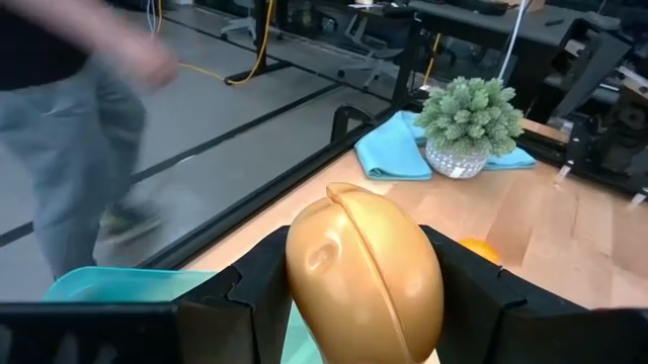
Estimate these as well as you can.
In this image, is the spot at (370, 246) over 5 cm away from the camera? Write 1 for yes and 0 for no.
1

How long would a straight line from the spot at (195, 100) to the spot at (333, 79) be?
Estimated: 125.1 cm.

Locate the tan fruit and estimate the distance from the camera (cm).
(365, 275), 7.0 cm

